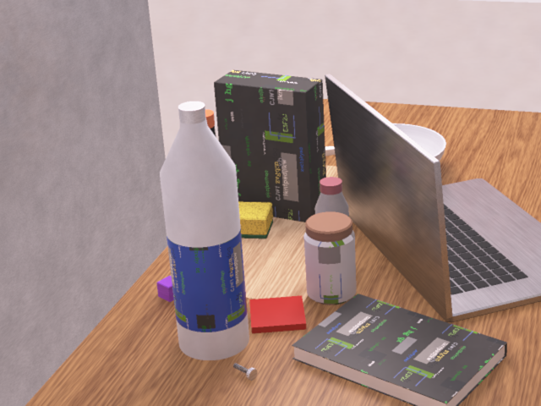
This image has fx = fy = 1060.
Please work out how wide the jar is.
Measured across, the jar comes to 6 centimeters.
